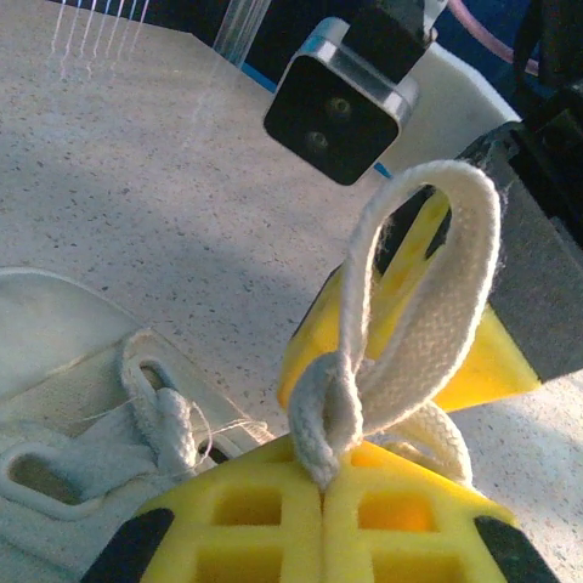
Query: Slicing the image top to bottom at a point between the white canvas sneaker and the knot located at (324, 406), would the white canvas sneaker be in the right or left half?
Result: left
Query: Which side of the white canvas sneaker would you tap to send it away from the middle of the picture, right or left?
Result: right
